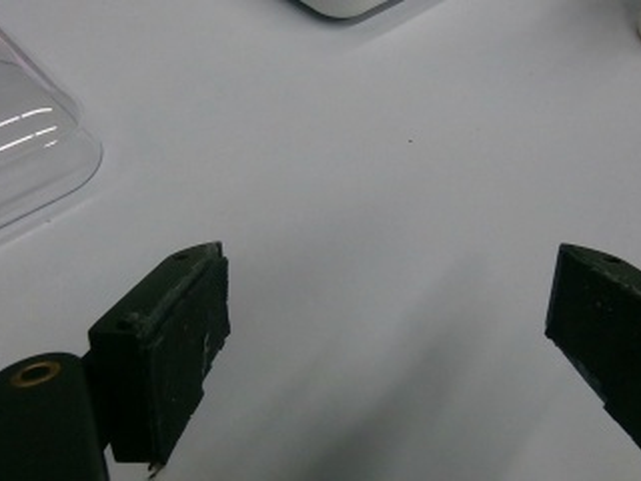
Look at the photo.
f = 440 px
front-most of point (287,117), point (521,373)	Point (521,373).
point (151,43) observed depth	23cm.
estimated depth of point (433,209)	18cm.
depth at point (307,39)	24cm.
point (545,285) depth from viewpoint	16cm.
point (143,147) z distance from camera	19cm.
